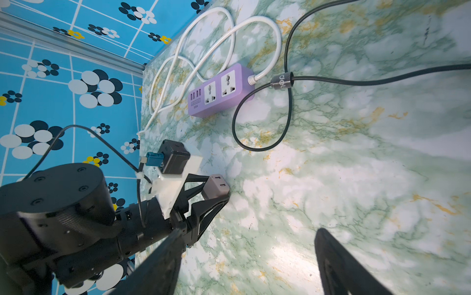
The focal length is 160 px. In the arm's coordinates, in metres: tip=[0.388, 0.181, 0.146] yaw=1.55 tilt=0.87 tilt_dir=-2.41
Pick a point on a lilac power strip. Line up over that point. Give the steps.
Lilac power strip: at (219, 91)
Where the gripper would land: (317, 201)
Error right in the image: about -0.147 m
Error up in the image: about 0.160 m
Image right, in the arm's axes = (cos(yaw), sin(yaw)) = (cos(1.55), sin(1.55)) = (0.021, 1.000)
Image up, in the arm's axes = (-sin(yaw), cos(yaw)) = (-1.000, 0.021)
Move = error right * image right + error up * image up = -0.147 * (0.021, 1.000) + 0.160 * (-1.000, 0.021) = (-0.163, -0.144) m
Target = tip + move = (0.388, 0.181) + (-0.163, -0.144) = (0.225, 0.037) m
Length of the move = sqrt((-0.163)^2 + (-0.144)^2) = 0.217 m
Lined up to begin with (within 0.02 m)? 0.217 >= 0.02, so no
